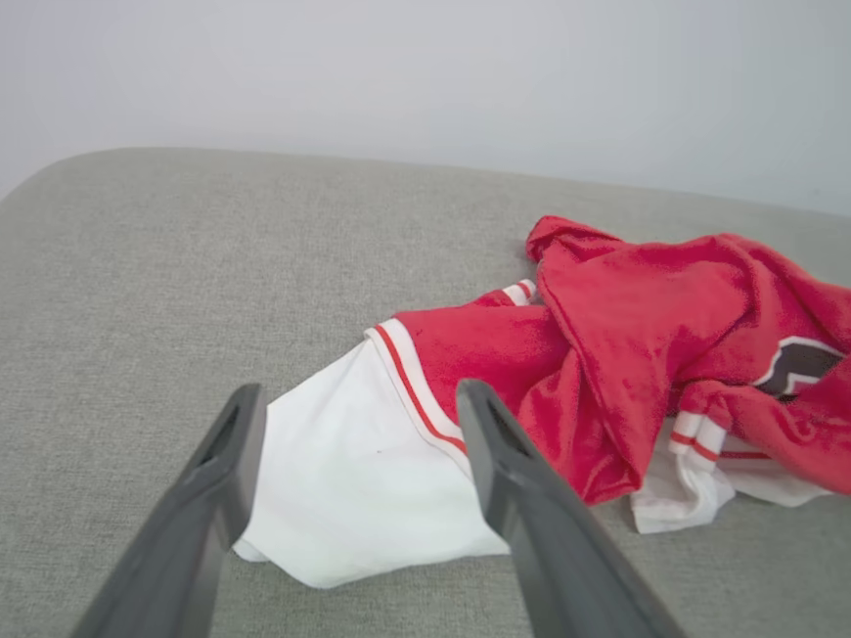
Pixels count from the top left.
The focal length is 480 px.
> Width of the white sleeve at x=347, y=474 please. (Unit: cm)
8.9 centimeters
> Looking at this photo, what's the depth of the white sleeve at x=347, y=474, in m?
0.208 meters
